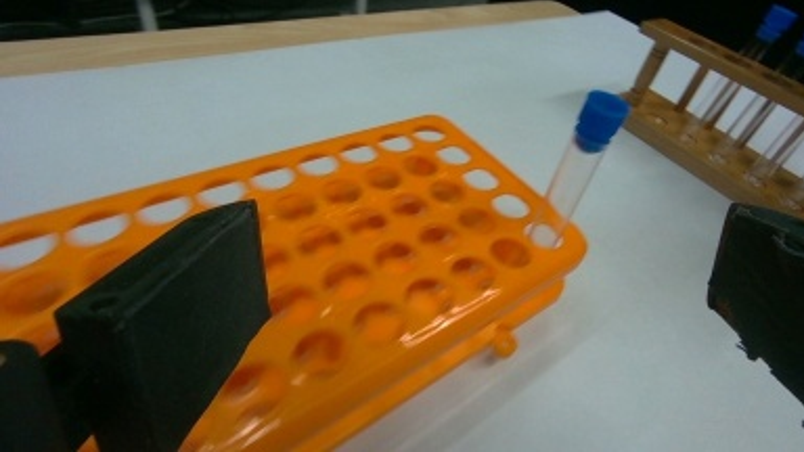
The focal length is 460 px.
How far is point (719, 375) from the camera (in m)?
0.23
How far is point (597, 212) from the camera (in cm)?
30.9
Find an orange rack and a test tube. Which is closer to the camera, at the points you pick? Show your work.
Orange rack: pixel (409, 270), depth ≈ 18.3 cm
Test tube: pixel (606, 109), depth ≈ 16.1 cm
Comparison: 16.1 < 18.3
Closer to the camera: test tube
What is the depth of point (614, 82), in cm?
47.5
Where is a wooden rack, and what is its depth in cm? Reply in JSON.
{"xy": [660, 116], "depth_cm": 40.2}
